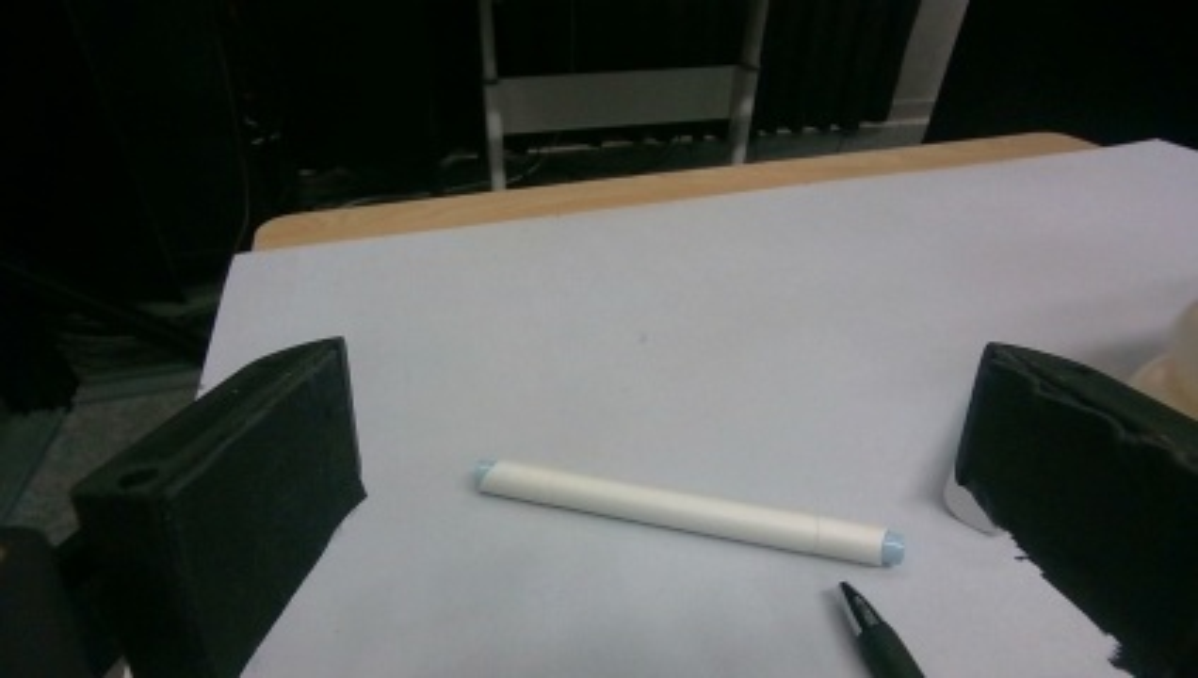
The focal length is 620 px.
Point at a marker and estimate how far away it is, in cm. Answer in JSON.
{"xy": [817, 535], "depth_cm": 20.3}
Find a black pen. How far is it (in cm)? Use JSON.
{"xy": [882, 651], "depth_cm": 17.3}
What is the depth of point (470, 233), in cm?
39.5
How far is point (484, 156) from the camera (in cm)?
182.5
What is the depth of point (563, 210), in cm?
46.5
